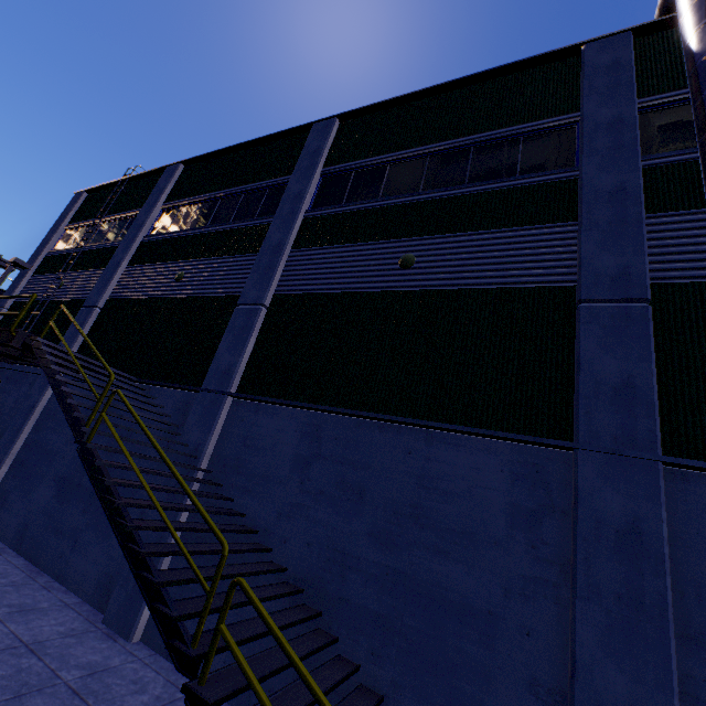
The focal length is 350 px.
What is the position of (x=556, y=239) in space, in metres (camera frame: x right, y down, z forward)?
(3.99, -2.22, 6.93)

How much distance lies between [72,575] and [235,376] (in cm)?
583

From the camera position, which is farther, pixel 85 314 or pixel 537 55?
pixel 85 314

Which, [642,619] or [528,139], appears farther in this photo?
[528,139]

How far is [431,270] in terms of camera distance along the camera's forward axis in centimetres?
781

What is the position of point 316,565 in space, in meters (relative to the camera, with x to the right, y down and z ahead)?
(-0.64, 3.65, 6.07)

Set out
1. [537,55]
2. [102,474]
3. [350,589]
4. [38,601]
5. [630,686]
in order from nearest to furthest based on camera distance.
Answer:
[630,686], [102,474], [350,589], [38,601], [537,55]

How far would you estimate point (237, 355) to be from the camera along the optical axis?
880cm

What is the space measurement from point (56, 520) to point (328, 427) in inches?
314

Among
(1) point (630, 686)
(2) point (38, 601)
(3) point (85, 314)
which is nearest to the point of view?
(1) point (630, 686)

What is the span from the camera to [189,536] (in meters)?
7.34

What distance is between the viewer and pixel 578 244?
6523 mm

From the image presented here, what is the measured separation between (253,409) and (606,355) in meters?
6.89

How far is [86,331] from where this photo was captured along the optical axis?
12.8m

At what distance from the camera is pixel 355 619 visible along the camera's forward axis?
5.48 m

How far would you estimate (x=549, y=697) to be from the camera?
14.1ft

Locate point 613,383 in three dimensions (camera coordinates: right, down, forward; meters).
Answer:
(3.91, 0.45, 5.29)

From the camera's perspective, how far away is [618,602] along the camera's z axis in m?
4.27

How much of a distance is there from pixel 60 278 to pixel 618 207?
1993 centimetres

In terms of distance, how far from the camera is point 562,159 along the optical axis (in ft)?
25.8

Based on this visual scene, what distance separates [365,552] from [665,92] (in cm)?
1093

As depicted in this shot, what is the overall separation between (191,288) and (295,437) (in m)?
6.81

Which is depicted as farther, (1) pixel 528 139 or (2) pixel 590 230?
(1) pixel 528 139
